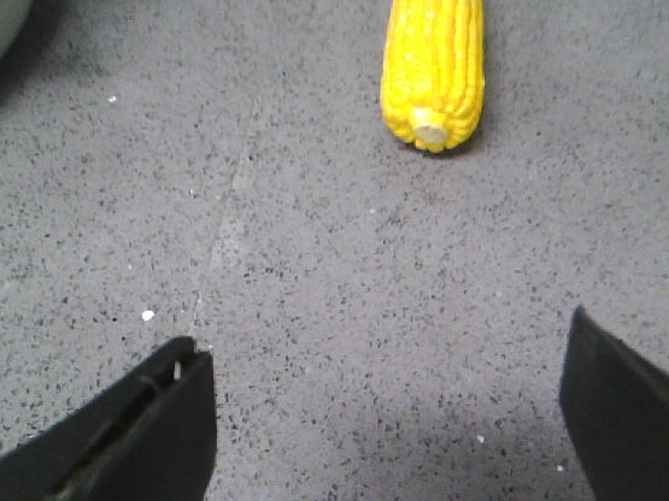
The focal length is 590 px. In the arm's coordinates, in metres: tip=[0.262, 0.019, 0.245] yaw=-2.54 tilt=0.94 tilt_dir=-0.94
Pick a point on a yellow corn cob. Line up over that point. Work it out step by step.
Yellow corn cob: at (432, 93)
Spot straight below the gripper: (402, 487)
Error right in the image ≈ 0.020 m
Error up in the image ≈ 0.160 m
Image right, in the arm's axes = (cos(yaw), sin(yaw)) = (cos(-2.54), sin(-2.54)) = (-0.824, -0.566)
Image up, in the arm's axes = (-sin(yaw), cos(yaw)) = (0.566, -0.824)
Move = error right × image right + error up × image up = 0.020 × (-0.824, -0.566) + 0.160 × (0.566, -0.824) = (0.074, -0.143) m
Target = tip + move = (0.262, 0.019) + (0.074, -0.143) = (0.336, -0.124) m
Length of the move = √(0.074² + (-0.143)²) = 0.161 m
Lined up already (within 0.02 m)? 0.161 ≥ 0.02, so no
